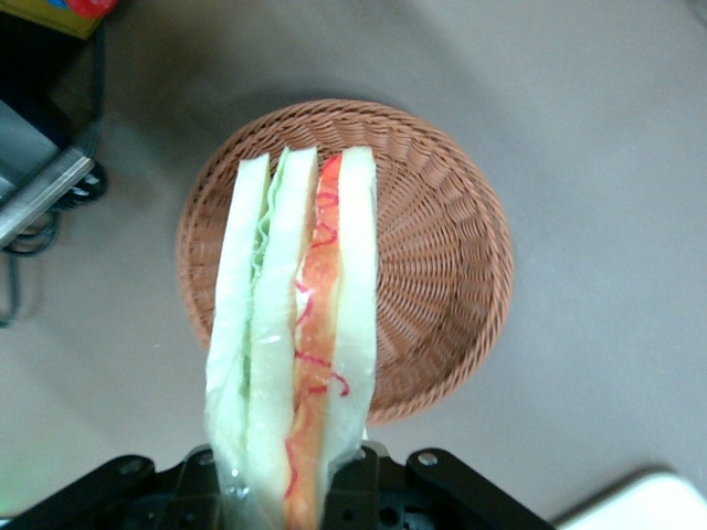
Query: what is distance of the sandwich seen at (x=296, y=332) to the camera
Result: 10.7 cm
Query: Which object lies further away from the lens, the basket seen at (x=442, y=254) or pixel (x=175, y=510)?
Result: the basket seen at (x=442, y=254)
Query: Which is closer to the camera if you compare pixel (x=238, y=403) and pixel (x=626, y=272)?
Result: pixel (x=238, y=403)
Query: What's the z-distance of pixel (x=126, y=150) from the camera?
Result: 41.3 cm
Query: Check whether the distance from the camera to pixel (x=175, y=511) exceeds 3.9 cm.
Result: yes
Query: For my depth test, please say which of pixel (x=170, y=489) and pixel (x=403, y=87) is the farther object.
Result: pixel (x=403, y=87)
